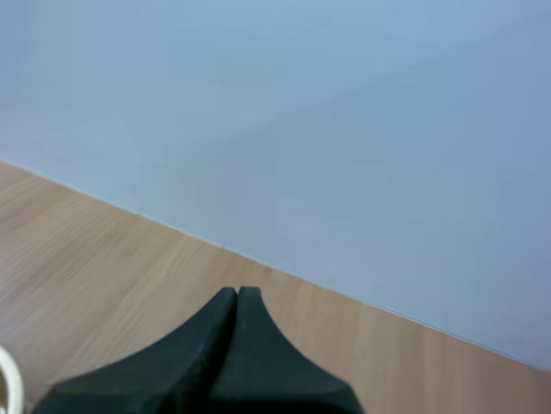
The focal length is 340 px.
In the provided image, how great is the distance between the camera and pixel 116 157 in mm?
443

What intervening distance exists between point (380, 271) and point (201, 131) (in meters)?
0.266

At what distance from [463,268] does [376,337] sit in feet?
0.425

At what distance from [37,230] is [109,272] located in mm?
128

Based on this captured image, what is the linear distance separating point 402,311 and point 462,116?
258 millimetres

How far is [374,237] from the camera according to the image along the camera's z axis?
0.376 m

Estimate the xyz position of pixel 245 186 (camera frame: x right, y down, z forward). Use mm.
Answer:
(-38, -28, 397)

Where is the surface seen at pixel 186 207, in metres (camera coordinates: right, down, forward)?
(-0.124, -0.004, 0.453)

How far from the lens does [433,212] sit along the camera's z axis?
0.334 m

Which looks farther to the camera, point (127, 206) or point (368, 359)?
point (127, 206)

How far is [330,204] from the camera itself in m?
0.371

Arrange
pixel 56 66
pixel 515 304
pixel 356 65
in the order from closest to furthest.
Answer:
pixel 356 65, pixel 515 304, pixel 56 66

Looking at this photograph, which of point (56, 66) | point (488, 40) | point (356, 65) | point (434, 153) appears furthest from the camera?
point (56, 66)

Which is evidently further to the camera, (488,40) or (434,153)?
(434,153)

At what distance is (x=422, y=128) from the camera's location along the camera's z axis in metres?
0.292

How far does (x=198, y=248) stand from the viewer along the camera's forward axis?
465 millimetres

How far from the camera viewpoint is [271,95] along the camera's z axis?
32.0 cm

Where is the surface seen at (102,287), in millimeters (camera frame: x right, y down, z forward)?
(-209, 92, 394)

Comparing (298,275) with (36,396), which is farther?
(298,275)

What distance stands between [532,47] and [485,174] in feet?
0.339

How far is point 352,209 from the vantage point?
36.4 cm

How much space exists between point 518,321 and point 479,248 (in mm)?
115

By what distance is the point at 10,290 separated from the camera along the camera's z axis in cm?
37.2
